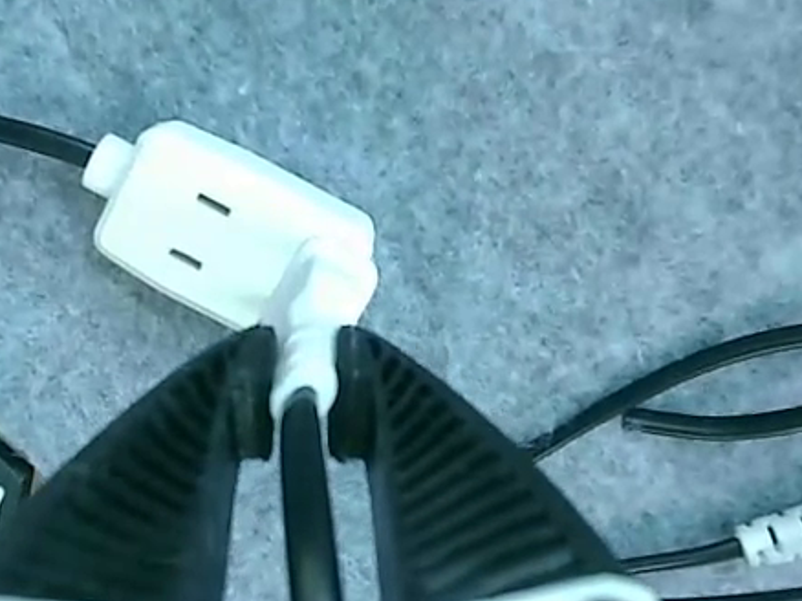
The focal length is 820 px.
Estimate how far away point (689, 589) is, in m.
0.19
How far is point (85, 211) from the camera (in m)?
0.17
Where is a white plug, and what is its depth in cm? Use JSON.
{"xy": [202, 220], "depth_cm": 15.3}
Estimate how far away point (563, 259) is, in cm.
17.0
